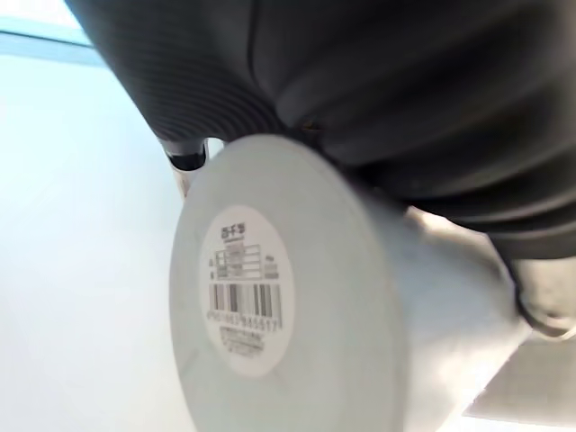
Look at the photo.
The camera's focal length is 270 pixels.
> How far does the camera sit from point (229, 216) in mm?
81 millimeters.
> Say the depth of point (153, 125). I need it in mm.
87 millimeters.
> Tell me how far into the scene point (454, 409) sits, measured from the camera. I need it in mm.
62 millimeters.
> Checking: how far is point (94, 29) from my camera right now in mm?
60 millimeters.
> distance camera point (483, 353)
I need it in mm.
73 millimeters.
> What distance is there between point (289, 280) and point (483, 353) in mm?
56 millimeters.
